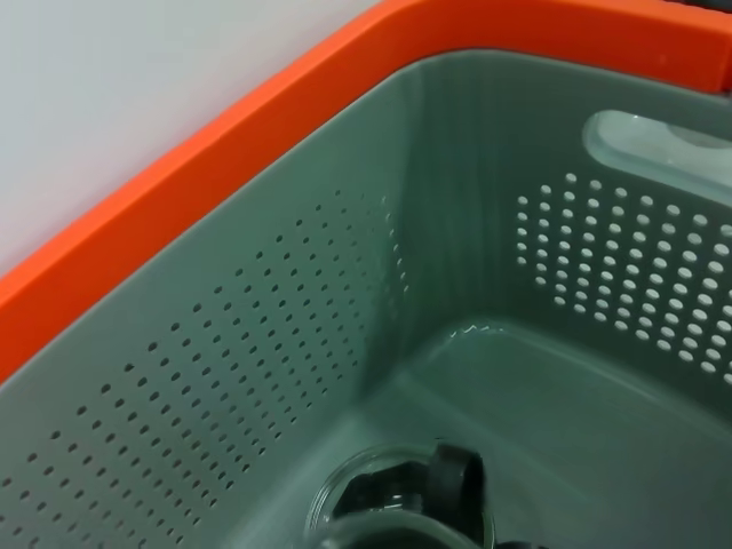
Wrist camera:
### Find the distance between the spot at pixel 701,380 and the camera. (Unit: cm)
roughly 30.8cm

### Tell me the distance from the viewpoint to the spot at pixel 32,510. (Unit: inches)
roughly 8.9in

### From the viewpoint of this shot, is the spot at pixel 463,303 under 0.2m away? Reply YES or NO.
NO

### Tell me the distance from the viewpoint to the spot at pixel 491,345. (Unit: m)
roughly 0.362m

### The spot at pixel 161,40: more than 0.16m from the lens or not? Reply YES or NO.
YES

